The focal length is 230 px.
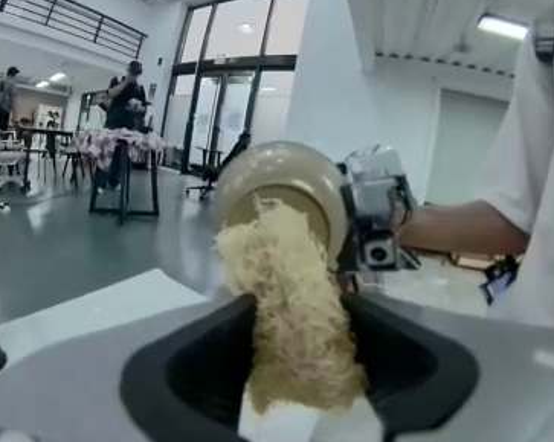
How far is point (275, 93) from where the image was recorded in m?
4.08

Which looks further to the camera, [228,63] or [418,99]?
[228,63]

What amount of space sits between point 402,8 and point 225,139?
13.117 ft

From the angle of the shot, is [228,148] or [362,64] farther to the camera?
[228,148]

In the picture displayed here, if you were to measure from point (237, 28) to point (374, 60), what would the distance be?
345.9 cm

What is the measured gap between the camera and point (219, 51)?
14.345 feet

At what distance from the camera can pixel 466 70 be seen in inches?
97.29

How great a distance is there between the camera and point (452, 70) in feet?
8.39

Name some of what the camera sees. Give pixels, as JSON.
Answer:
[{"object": "scrubber", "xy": [287, 308]}, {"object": "bowl", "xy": [277, 191]}]

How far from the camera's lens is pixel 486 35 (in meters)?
1.54

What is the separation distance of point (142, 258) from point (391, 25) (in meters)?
3.52

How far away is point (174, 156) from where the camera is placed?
212.60 inches

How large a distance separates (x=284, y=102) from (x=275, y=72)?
0.72 metres

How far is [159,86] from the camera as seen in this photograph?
4817mm

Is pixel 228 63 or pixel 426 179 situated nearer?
pixel 426 179

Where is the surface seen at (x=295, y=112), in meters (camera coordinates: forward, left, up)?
(3.599, -0.301, 1.846)

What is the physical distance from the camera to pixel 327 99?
3.36 metres

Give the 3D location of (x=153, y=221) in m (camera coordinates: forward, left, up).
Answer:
(2.149, 1.213, -0.035)
